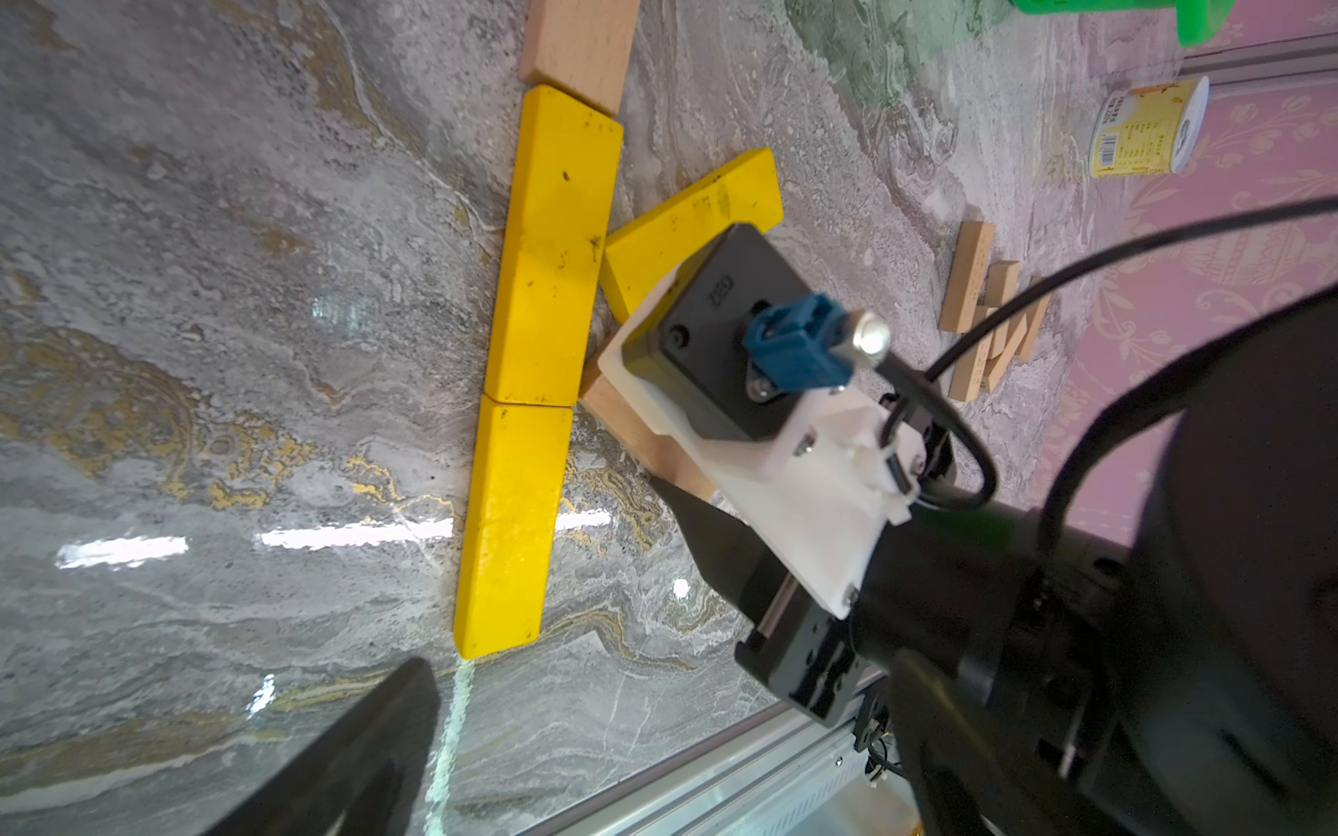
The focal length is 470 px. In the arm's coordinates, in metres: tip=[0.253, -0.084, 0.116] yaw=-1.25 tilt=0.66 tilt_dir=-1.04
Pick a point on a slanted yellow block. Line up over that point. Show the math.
Slanted yellow block: pixel (523, 433)
Where the gripper would land: (507, 495)
Error right in the image ≈ 0.007 m
Error up in the image ≈ 0.020 m
Image right, in the arm's axes = (cos(yaw), sin(yaw)) = (cos(-1.25), sin(-1.25)) = (0.315, -0.949)
Image up, in the arm's axes = (-sin(yaw), cos(yaw)) = (0.949, 0.315)
Move = error right * image right + error up * image up = 0.007 * (0.315, -0.949) + 0.020 * (0.949, 0.315) = (0.021, 0.000) m
Goal = tip + move = (0.253, -0.084) + (0.021, 0.000) = (0.274, -0.084) m
Distance to move = sqrt(0.021^2 + 0.000^2) = 0.021 m
Lined up to begin with (within 0.02 m)? 0.021 >= 0.02, so no
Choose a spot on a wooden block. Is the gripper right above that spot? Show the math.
Wooden block: pixel (578, 33)
Where the gripper would land: (507, 495)
Error right in the image ≈ 0.035 m
Error up in the image ≈ 0.132 m
Image right, in the arm's axes = (cos(yaw), sin(yaw)) = (cos(-1.25), sin(-1.25)) = (0.315, -0.949)
Image up, in the arm's axes = (-sin(yaw), cos(yaw)) = (0.949, 0.315)
Move = error right * image right + error up * image up = 0.035 * (0.315, -0.949) + 0.132 * (0.949, 0.315) = (0.136, 0.008) m
Goal = tip + move = (0.253, -0.084) + (0.136, 0.008) = (0.389, -0.076) m
Distance to move = sqrt(0.136^2 + 0.008^2) = 0.136 m
Lined up (within 0.02 m)? 0.136 >= 0.02, so no
